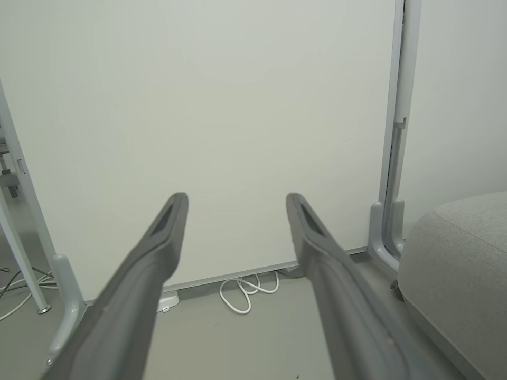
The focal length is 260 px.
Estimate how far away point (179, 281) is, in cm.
78.4
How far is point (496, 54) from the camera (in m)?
0.748
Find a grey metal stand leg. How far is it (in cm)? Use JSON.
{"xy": [66, 280], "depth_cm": 70.7}
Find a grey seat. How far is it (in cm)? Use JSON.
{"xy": [490, 275], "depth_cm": 41.4}
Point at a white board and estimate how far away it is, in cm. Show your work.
Location: (211, 99)
Opposite edges: (22, 149), (382, 149)
Size in pixels = 382 - 22 = 360 px
Actual size ~ 96.1 cm
Distance = focal length * actual size / size in pixels = 260 * 96.1 / 360 = 69.4 cm
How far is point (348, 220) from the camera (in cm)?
84.4
